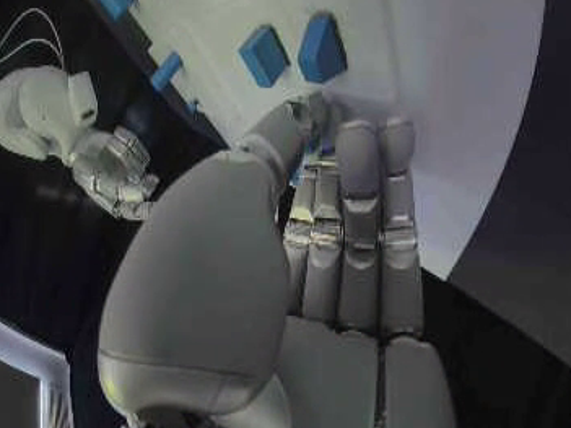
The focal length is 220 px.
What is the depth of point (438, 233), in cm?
12.3
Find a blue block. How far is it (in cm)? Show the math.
Location: (322, 56)
Endpoints: (322, 13), (322, 82)
Span in pixels = 82 - 13 = 69 px
Actual span: about 2.2 cm
Distance = focal length * actual span / span in pixels = 220 * 2.2 / 69 = 7.0 cm
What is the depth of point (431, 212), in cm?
11.4
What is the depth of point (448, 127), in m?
0.069
